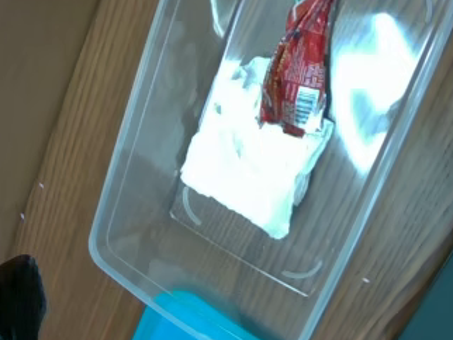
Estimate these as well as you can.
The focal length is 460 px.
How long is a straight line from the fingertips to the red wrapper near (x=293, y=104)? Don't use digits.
two hundred sixty-seven millimetres
